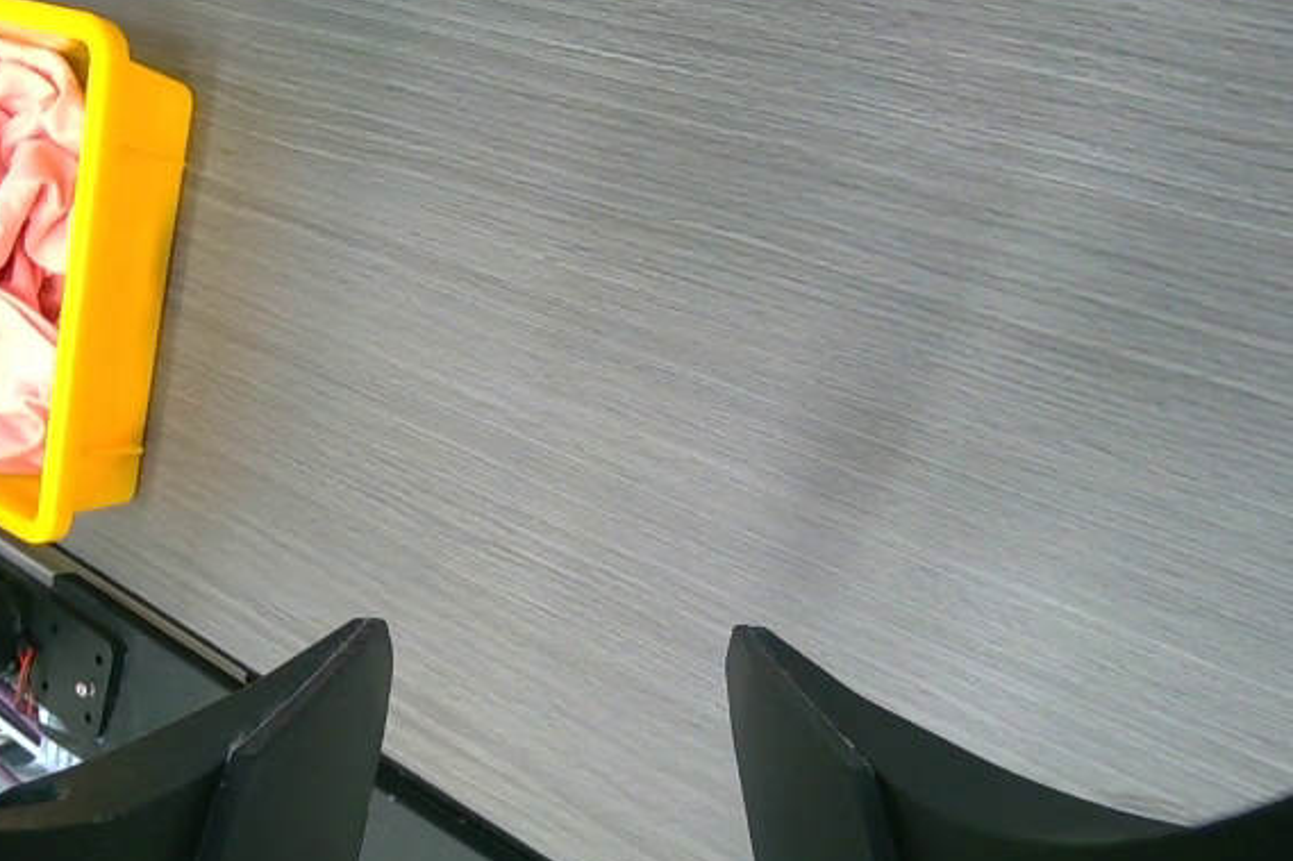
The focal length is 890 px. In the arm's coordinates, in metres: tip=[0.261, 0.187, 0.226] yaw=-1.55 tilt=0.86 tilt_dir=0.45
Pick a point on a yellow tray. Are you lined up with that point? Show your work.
Yellow tray: at (139, 110)
Where the gripper would land if it went straight down: (806, 519)
Offset right in the picture ≈ -0.295 m
Offset up in the picture ≈ 0.178 m
Picture right, in the arm's axes = (cos(yaw), sin(yaw)) = (cos(-1.55), sin(-1.55)) = (0.021, -1.000)
Picture up, in the arm's axes = (-sin(yaw), cos(yaw)) = (1.000, 0.021)
Move = offset right * picture right + offset up * picture up = -0.295 * (0.021, -1.000) + 0.178 * (1.000, 0.021) = (0.172, 0.299) m
Goal = tip + move = (0.261, 0.187) + (0.172, 0.299) = (0.433, 0.486) m
Length of the move = sqrt(0.172^2 + 0.299^2) = 0.345 m
Lined up (within 0.02 m)? 0.345 >= 0.02, so no
